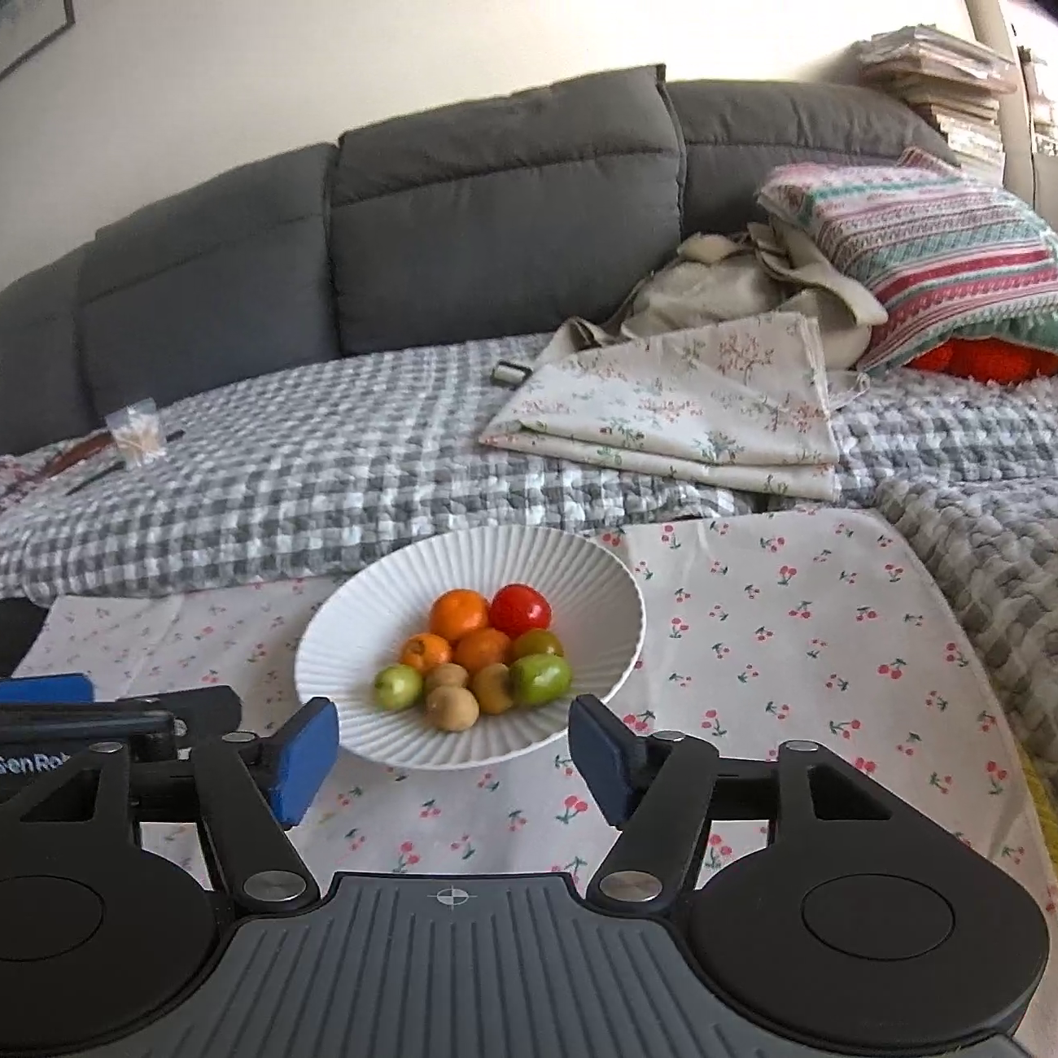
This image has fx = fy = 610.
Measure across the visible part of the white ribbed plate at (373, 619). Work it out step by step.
True size ≈ 21.4 cm
Edge pixels: (296, 690), (645, 605)
Apparent size = √((645 - 296)² + (690 - 605)²) = 359 px
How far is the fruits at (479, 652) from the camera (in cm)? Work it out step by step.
True size ≈ 10.6 cm
Edge pixels: (374, 687), (550, 630)
Apparent size = √((550 - 374)² + (687 - 630)²) = 185 px
Depth = focal length × true size / apparent size = 610 × 10.6 / 185 = 35.0 cm
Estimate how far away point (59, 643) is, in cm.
53.5
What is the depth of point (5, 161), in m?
1.042
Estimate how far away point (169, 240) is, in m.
0.981
